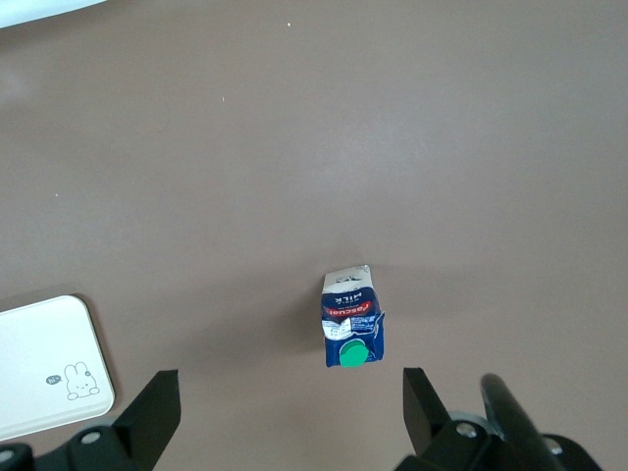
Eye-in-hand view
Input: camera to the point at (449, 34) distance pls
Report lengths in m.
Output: approximately 0.591 m
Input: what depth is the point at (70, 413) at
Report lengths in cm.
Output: approximately 66.4 cm
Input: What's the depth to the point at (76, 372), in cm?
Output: approximately 65.7 cm
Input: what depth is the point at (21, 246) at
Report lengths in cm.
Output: approximately 64.8 cm
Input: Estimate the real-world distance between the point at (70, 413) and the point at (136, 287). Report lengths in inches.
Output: approximately 10.2 in
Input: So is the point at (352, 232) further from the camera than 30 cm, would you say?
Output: yes
